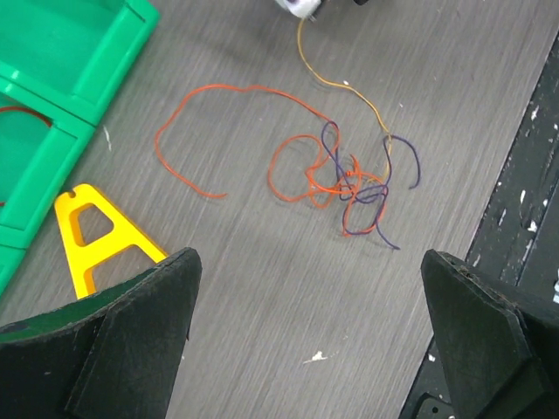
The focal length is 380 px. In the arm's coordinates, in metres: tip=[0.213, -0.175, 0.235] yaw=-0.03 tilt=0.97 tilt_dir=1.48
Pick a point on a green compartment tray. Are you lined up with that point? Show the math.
Green compartment tray: at (60, 45)
Spot straight below the gripper: (297, 251)
Gap right in the picture ≈ -0.231 m
Gap up in the picture ≈ 0.197 m
Picture right, in the arm's axes = (cos(yaw), sin(yaw)) = (cos(-0.03), sin(-0.03)) = (1.000, -0.030)
Picture up, in the arm's axes = (-sin(yaw), cos(yaw)) = (0.030, 1.000)
Move = gap right × picture right + gap up × picture up = -0.231 × (1.000, -0.030) + 0.197 × (0.030, 1.000) = (-0.225, 0.204) m
New position = tip + move = (0.213, -0.175) + (-0.225, 0.204) = (-0.012, 0.029) m
Distance to move = √((-0.225)² + 0.204²) = 0.304 m
Lined up (within 0.02 m)? 0.304 ≥ 0.02, so no
